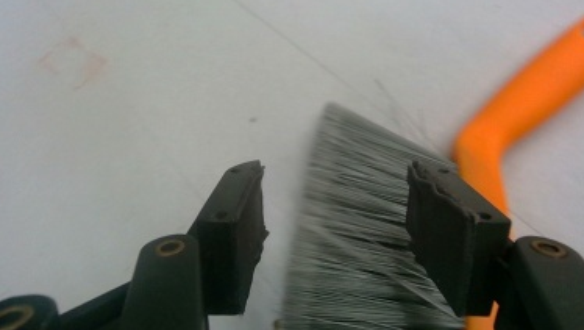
Query: How far away does the point at (152, 86) sit from the point where this was shot?
[A] 38.2 cm
[B] 19.7 cm
Result: B
Query: Tell me the distance from the viewpoint to the brush @ (366, 279).
[A] 3.6 cm
[B] 7.0 cm
[C] 13.5 cm
[D] 26.1 cm
Result: C
Query: Give the depth of the point at (284, 2) relative to the camera.
[A] 20.6 cm
[B] 12.0 cm
Result: A
